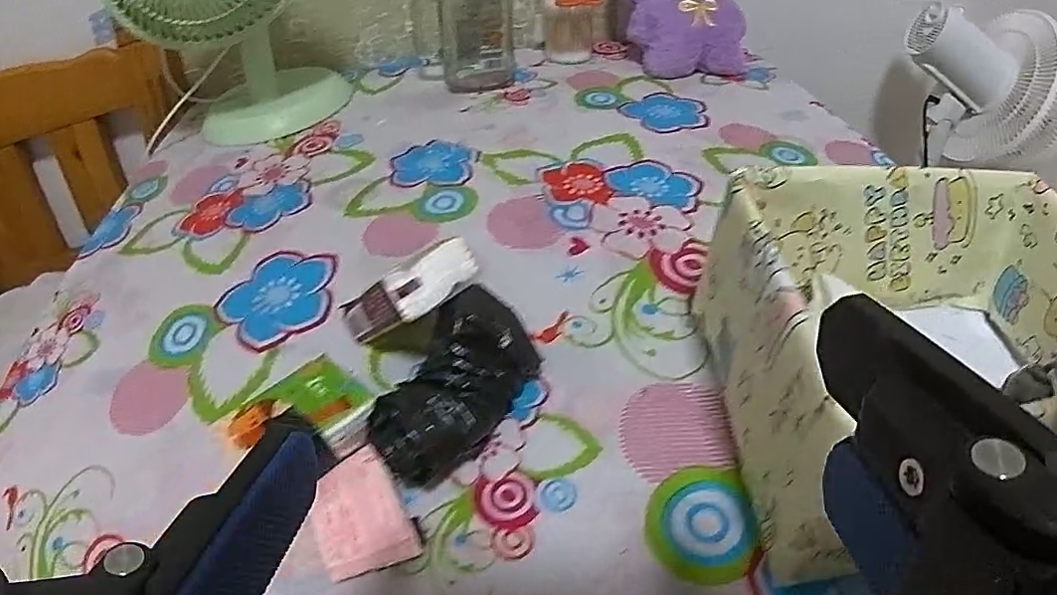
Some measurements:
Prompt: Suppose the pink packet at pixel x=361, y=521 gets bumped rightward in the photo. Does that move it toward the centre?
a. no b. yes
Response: b. yes

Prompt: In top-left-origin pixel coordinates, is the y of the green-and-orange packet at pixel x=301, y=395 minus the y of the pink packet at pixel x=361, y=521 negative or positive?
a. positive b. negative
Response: b. negative

